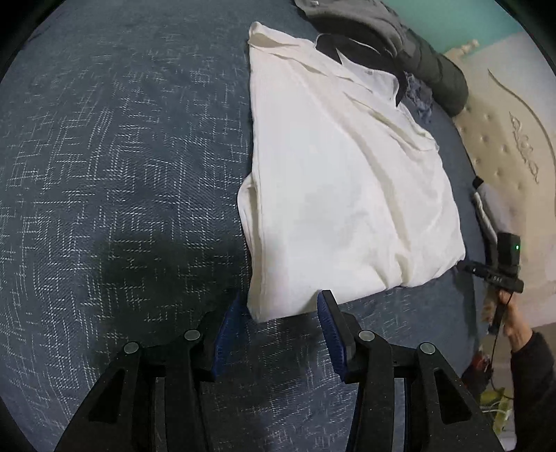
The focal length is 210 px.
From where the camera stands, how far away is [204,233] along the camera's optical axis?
0.117m

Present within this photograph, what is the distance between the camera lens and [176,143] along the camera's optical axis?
0.116 metres

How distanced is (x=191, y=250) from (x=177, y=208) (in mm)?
25

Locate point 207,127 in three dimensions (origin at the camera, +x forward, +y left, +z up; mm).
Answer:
(128, 47, 75)

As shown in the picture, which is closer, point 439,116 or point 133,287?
point 133,287

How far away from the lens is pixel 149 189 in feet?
0.340

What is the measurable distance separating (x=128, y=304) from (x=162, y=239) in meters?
0.040

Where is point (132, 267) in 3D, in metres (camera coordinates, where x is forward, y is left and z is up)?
(0.092, 0.075, -0.015)

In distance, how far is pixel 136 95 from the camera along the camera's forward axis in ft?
0.341

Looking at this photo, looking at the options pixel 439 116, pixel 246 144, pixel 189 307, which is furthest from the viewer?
pixel 439 116

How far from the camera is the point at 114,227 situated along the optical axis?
9.1 cm

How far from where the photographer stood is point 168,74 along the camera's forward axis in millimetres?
119

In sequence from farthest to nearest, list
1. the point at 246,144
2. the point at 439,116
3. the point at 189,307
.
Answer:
the point at 439,116 > the point at 246,144 > the point at 189,307

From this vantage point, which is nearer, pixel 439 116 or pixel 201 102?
pixel 201 102

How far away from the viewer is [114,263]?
87 mm

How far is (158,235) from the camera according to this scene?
0.336 ft

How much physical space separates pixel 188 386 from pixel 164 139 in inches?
5.14

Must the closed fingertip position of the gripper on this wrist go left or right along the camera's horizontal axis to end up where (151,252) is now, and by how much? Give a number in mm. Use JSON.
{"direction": "left", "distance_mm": 66}

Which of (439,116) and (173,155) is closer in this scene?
(173,155)

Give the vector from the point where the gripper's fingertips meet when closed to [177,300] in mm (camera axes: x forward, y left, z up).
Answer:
(-29, 52, 1)

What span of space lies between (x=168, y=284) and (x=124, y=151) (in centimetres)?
8.4

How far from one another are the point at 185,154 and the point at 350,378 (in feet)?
0.470

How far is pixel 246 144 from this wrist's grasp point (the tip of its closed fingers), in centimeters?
10.3

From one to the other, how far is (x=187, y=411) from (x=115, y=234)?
3.63 inches

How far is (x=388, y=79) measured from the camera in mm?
302

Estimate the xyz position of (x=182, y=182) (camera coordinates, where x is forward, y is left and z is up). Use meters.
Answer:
(0.114, 0.055, 0.032)

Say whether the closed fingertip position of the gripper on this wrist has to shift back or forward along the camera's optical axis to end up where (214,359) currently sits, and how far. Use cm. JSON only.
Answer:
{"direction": "back", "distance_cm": 6.6}
